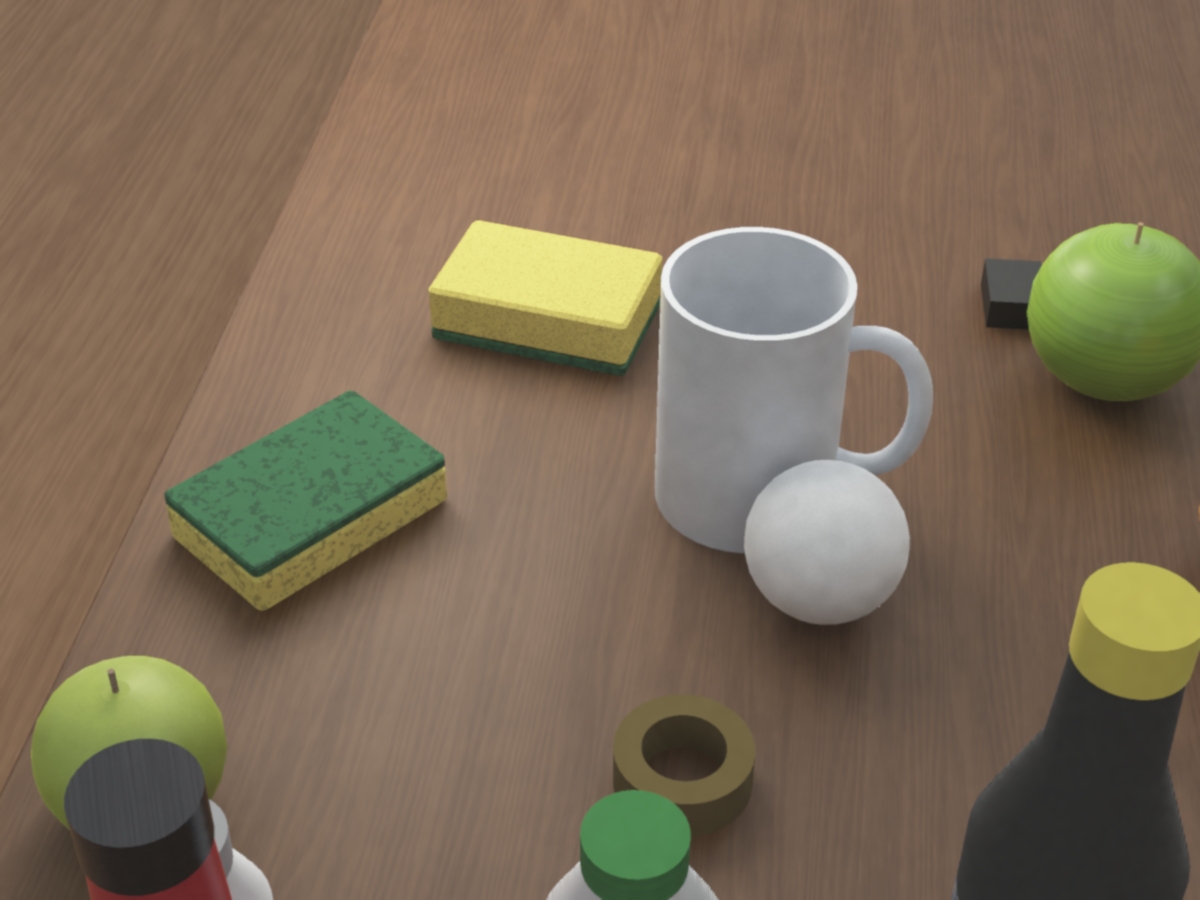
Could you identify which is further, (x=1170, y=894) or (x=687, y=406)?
(x=687, y=406)

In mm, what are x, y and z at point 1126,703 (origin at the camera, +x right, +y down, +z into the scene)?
(128, 61, 446)

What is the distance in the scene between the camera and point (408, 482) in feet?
2.590

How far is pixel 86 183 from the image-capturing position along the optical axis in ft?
7.363

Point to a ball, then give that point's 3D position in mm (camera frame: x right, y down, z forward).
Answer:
[826,542], at (88, 36, 716)

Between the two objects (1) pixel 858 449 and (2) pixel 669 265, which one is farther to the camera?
(1) pixel 858 449

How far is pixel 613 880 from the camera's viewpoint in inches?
19.32

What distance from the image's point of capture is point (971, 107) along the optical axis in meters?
1.082

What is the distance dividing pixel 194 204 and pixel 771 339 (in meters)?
1.610

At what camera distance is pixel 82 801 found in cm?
39.8

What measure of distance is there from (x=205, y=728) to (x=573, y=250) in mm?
350

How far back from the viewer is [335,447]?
80.4cm

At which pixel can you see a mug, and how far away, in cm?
(760,384), 73.2 cm

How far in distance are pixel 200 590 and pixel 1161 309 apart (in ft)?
1.435

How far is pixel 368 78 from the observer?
1.104 metres

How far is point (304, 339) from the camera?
90.7cm

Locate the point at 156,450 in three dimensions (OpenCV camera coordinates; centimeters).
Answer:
(-44.9, 0.1, 186.4)

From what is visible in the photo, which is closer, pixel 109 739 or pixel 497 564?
pixel 109 739

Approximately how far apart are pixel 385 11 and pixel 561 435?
435 millimetres
